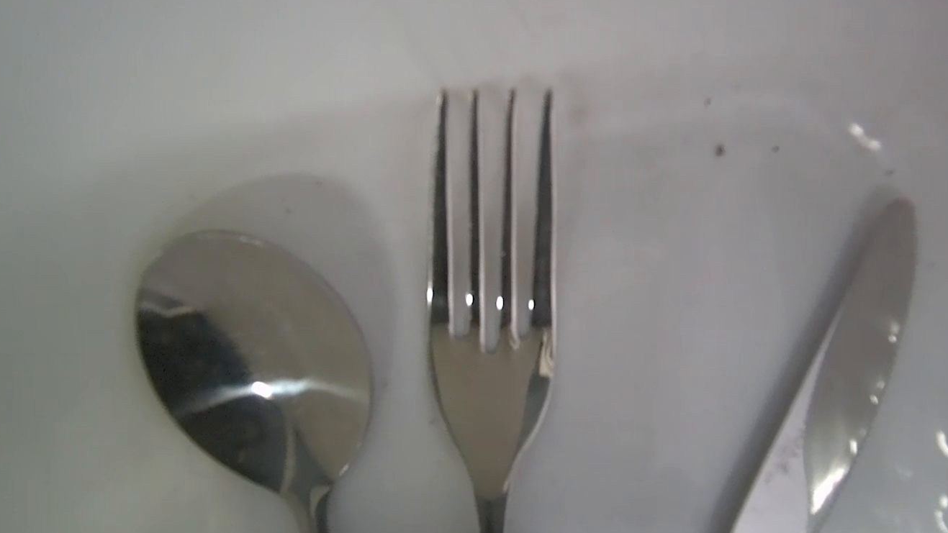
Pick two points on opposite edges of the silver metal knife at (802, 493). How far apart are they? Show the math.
Physical size ≈ 1.6 cm
Opposite edges: (757, 472), (829, 506)
Size in pixels = √((829 − 757)² + (506 − 472)²) = 80 px
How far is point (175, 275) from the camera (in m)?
0.080
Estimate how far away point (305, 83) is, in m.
0.079
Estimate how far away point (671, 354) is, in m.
0.088
